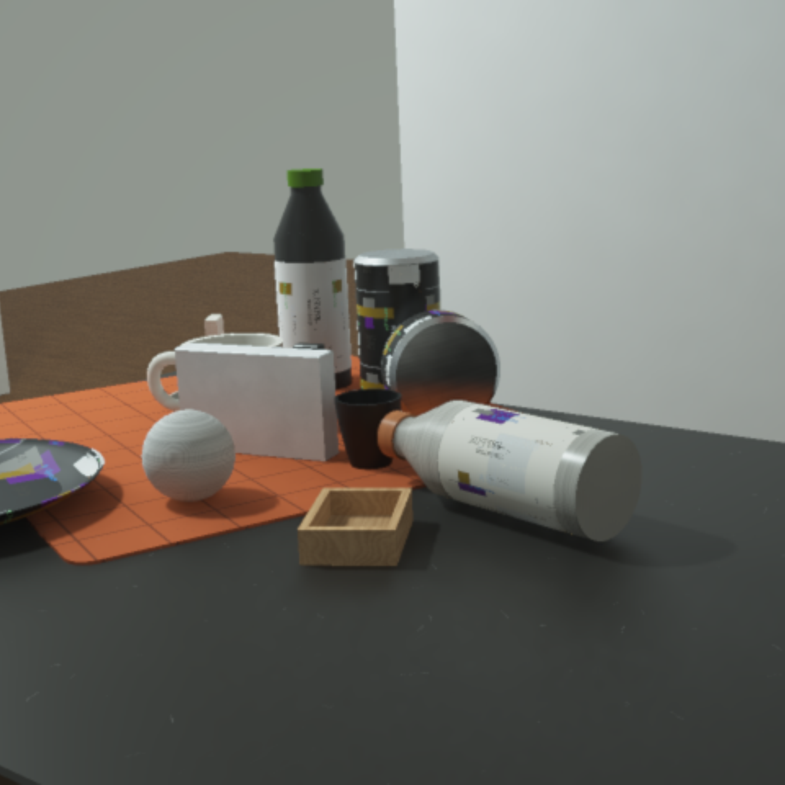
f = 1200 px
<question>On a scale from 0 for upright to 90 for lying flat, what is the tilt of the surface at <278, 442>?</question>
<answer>0 deg.</answer>
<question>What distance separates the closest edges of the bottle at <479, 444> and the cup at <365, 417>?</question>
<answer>1.5 centimeters.</answer>
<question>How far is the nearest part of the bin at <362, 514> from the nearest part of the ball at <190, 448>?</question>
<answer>6.8 centimeters.</answer>
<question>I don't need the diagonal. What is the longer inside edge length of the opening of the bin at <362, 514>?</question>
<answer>6.0 centimeters.</answer>
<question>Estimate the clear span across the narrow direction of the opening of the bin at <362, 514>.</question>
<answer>4.3 centimeters.</answer>
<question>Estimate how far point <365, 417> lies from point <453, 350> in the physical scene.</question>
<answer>11.8 centimeters.</answer>
